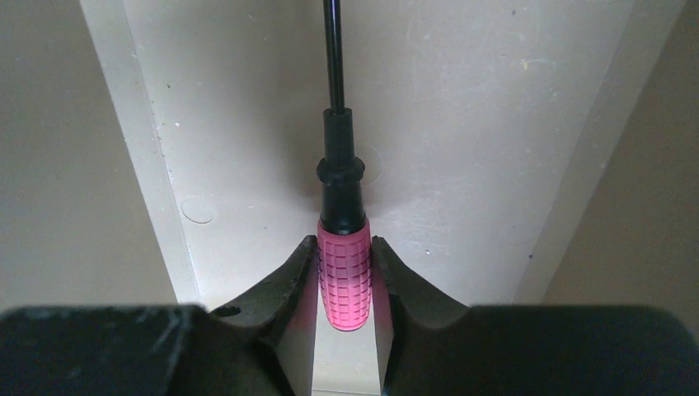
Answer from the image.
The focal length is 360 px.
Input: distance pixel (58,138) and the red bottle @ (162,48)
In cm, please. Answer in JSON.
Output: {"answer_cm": null}
